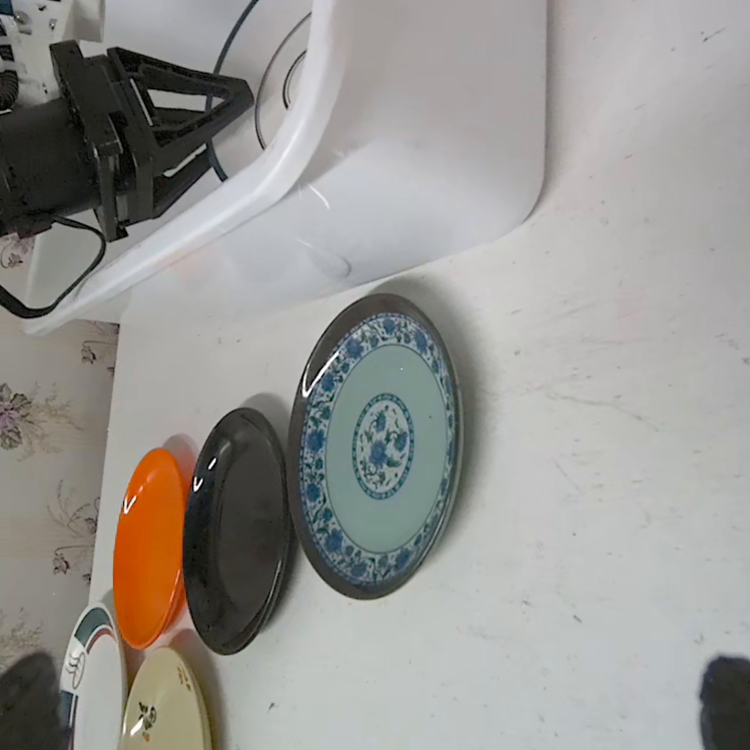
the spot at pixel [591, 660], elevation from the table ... 0 millimetres
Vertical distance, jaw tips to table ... 179 millimetres
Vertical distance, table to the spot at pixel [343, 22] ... 137 millimetres
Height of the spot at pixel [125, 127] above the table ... 154 millimetres
